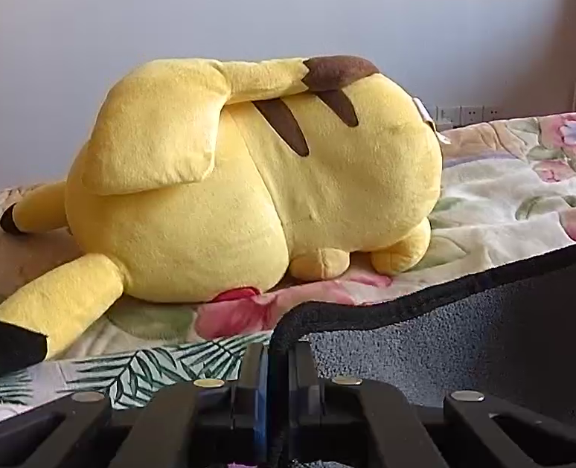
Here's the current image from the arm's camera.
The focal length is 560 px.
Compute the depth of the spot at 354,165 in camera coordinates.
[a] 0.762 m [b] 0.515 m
b
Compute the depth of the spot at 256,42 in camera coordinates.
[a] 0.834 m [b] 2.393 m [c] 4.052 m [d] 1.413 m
d
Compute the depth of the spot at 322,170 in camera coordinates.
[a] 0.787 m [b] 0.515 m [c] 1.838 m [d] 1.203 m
b
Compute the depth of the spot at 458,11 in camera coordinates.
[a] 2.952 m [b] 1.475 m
b
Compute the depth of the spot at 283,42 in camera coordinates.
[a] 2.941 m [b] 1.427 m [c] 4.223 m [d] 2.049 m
b
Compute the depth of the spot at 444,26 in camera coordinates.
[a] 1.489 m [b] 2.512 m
a
